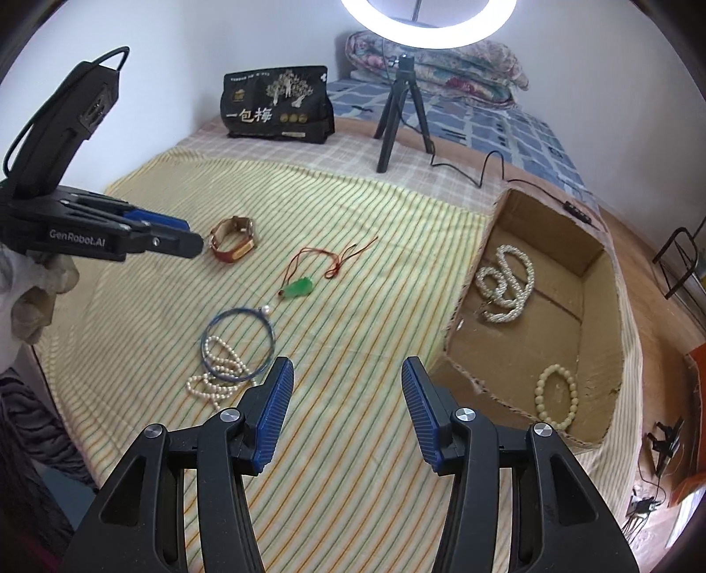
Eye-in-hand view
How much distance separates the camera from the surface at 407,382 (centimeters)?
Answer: The depth is 10.3 cm.
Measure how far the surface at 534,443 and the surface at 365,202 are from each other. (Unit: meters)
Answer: Approximately 0.315 m.
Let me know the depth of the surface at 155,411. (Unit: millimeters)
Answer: Looks like 175 mm.
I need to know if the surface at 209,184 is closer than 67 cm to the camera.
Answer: yep
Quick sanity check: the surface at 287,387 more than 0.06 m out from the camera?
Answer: yep
